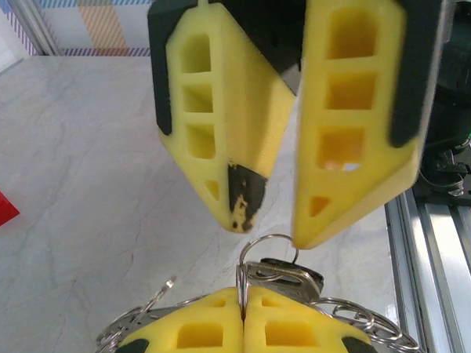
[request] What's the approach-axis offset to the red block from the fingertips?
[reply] 9.0 inches
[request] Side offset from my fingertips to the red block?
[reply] Left by 10.1 inches
